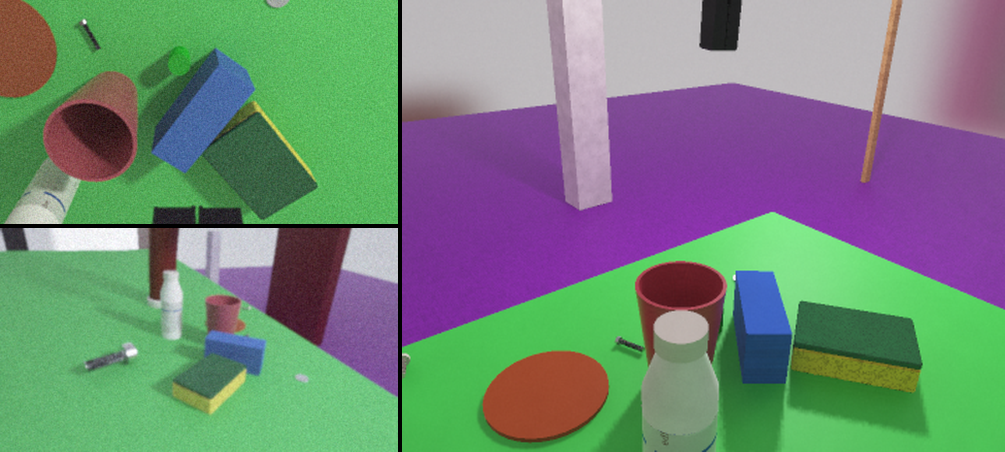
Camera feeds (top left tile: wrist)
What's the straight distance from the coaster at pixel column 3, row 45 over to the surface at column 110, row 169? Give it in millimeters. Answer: 161 millimeters
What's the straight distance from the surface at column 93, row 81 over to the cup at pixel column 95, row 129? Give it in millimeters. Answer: 51 millimeters
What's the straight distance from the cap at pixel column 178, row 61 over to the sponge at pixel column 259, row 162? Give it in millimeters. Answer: 128 millimeters
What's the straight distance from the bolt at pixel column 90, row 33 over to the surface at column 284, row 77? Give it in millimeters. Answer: 189 millimeters
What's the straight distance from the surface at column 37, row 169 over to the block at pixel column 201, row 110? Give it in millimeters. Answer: 207 millimeters
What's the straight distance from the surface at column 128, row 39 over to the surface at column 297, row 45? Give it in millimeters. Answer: 158 millimeters
